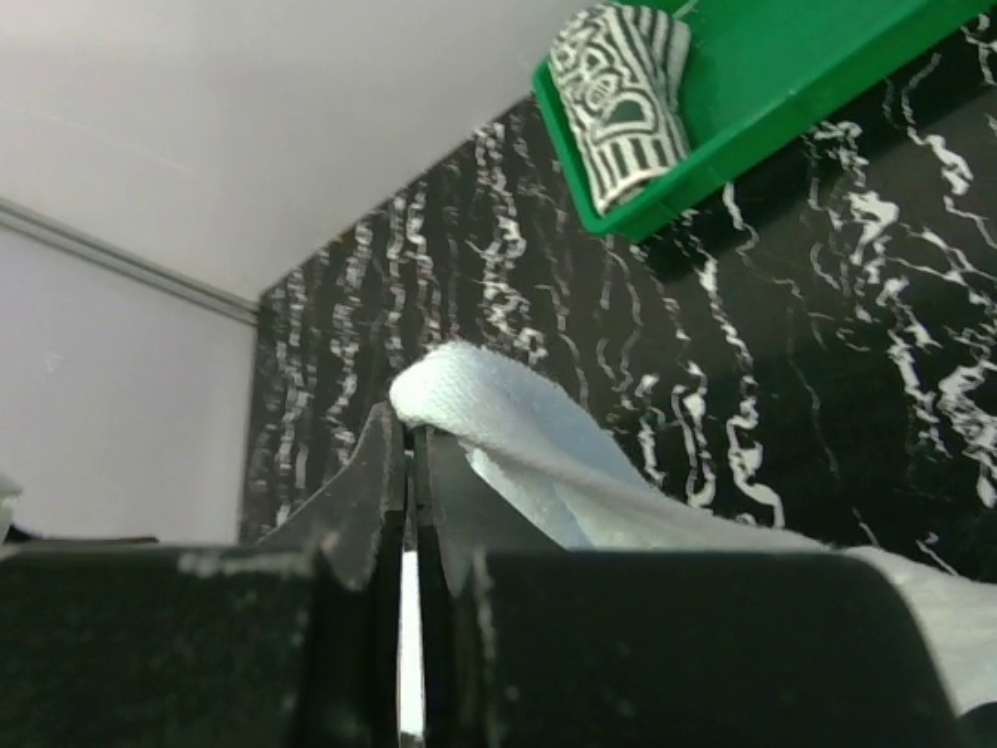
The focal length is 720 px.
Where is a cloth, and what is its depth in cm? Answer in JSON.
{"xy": [617, 57], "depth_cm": 62.9}
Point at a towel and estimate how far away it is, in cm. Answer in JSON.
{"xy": [527, 438], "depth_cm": 16.0}
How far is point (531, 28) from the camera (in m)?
0.780
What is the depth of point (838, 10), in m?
0.590
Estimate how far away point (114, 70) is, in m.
0.797
